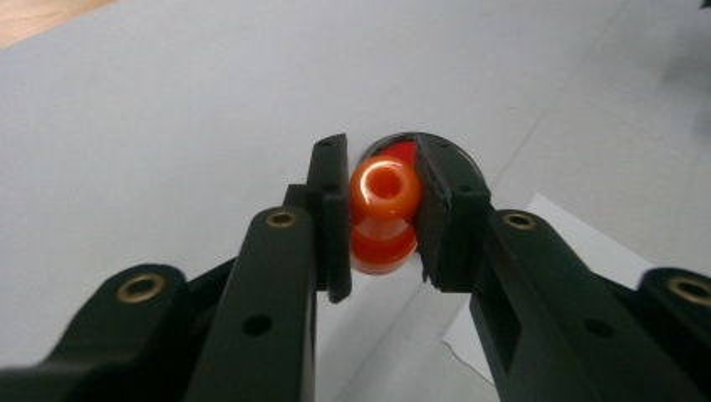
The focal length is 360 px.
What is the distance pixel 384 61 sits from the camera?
0.255m

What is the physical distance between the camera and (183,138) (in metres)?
0.202

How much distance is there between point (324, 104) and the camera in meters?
0.226

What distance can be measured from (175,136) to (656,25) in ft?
1.294

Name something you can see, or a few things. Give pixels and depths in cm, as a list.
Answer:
- disc (401, 149): 19.5 cm

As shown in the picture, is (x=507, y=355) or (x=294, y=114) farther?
(x=294, y=114)

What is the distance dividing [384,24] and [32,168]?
9.57 inches

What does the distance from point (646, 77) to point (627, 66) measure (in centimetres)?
1.6

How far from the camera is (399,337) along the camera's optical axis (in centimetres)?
15.3

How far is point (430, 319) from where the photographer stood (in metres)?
0.158

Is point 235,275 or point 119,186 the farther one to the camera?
point 119,186

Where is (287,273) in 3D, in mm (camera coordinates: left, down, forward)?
(11, 13, 62)

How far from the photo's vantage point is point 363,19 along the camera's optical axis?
11.09 inches

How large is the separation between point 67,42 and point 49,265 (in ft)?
0.543

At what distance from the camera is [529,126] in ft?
0.756

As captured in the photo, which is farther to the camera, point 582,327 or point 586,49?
point 586,49

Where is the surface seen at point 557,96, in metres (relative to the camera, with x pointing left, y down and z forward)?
(-0.141, -0.072, 0.250)

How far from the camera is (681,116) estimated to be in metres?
0.249
